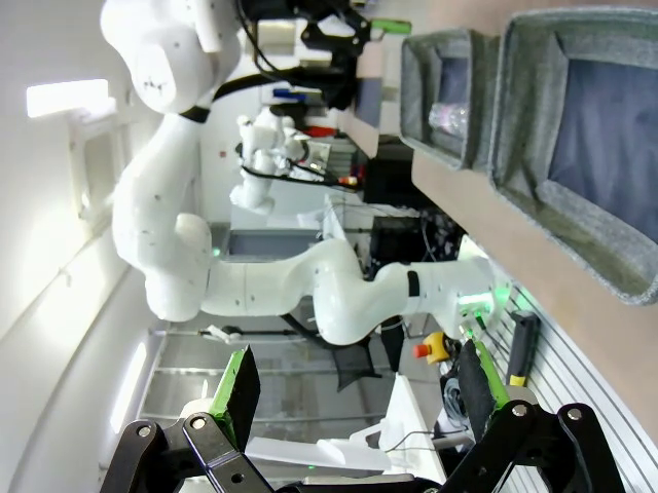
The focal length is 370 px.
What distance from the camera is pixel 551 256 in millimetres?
416

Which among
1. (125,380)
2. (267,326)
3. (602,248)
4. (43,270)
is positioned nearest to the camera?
(602,248)

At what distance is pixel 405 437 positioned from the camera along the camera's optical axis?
91.6 cm

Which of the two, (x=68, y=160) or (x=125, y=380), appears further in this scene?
(x=125, y=380)

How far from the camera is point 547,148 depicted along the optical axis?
0.398 meters

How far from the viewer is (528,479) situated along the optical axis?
22.90 inches

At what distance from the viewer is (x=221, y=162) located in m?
5.442

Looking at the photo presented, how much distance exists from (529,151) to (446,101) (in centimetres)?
31.4

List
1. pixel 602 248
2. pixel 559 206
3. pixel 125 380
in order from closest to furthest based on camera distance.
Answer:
pixel 602 248 → pixel 559 206 → pixel 125 380

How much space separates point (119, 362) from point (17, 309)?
136.8 cm

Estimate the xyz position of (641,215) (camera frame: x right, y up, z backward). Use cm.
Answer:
(29.4, 3.7, -26.6)

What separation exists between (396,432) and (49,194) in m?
2.278

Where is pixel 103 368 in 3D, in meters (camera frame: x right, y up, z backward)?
(-1.719, -0.865, -2.434)

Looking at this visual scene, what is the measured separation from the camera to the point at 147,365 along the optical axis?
3.243 meters

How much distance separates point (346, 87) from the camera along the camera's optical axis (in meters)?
2.037

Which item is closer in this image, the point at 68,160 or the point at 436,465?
the point at 436,465

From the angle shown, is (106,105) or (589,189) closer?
(589,189)

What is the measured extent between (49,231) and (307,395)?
2.499 metres

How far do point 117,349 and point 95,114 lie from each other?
189.8 cm

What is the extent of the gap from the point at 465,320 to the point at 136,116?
3.533 meters

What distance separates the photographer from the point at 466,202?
2.118ft

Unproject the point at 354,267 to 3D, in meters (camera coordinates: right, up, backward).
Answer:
(0.052, -0.026, -0.780)

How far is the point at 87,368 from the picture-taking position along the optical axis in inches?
86.46
